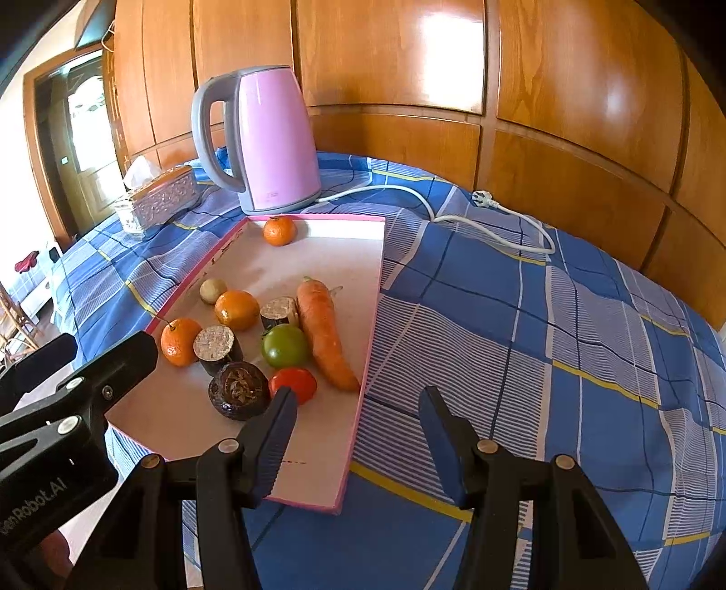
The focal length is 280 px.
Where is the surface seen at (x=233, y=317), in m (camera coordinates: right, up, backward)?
(-0.098, -0.001, -0.207)

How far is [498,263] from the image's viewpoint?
29.1cm

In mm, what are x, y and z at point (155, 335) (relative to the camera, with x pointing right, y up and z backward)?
(-174, -16, -196)

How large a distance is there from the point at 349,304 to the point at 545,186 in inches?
15.90

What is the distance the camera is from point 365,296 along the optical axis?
25.1 centimetres

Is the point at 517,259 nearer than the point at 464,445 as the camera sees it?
No

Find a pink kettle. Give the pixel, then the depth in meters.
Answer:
(263, 141), 0.316 meters

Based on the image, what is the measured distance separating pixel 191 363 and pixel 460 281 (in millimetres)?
265

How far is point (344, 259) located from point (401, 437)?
0.194m

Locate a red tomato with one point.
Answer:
(294, 384)

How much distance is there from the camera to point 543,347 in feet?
0.696

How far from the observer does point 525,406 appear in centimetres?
17.1

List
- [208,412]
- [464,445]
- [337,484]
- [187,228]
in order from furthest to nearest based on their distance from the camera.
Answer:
[187,228] → [208,412] → [337,484] → [464,445]

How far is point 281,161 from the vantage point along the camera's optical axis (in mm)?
344

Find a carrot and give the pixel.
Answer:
[323,331]

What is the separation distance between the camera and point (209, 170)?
11.90 inches

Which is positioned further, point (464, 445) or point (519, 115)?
point (519, 115)

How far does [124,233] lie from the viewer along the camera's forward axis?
457 mm

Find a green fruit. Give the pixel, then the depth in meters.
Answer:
(285, 346), 0.180 meters

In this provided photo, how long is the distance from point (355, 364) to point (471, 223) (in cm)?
23.5

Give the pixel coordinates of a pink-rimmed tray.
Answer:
[370,327]

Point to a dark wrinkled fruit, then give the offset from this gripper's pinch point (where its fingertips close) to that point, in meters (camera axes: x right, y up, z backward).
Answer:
(238, 389), offset (-0.074, -0.009, -0.029)

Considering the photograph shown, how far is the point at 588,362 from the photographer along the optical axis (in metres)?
0.195
